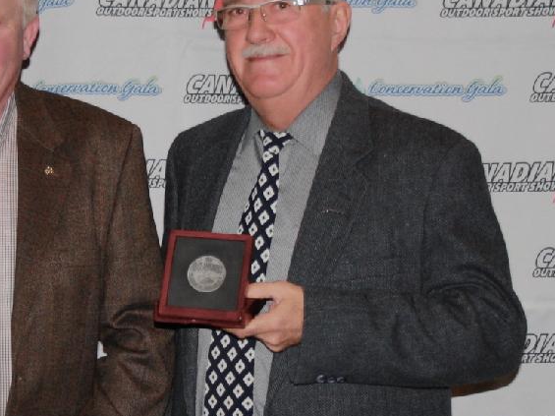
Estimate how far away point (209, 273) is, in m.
2.15
